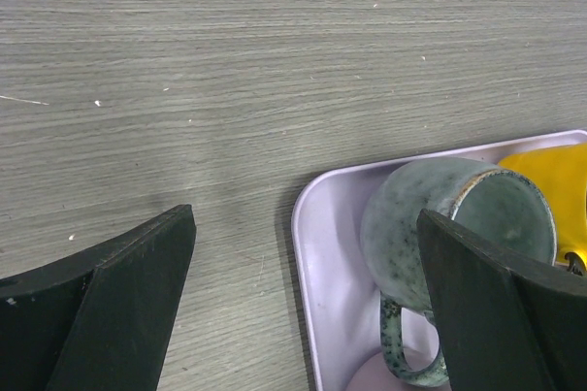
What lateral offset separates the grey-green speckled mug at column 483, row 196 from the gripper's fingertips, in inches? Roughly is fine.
Just about 4 inches right.

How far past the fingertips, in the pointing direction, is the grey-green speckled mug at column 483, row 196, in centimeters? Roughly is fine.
Approx. 5 centimeters.

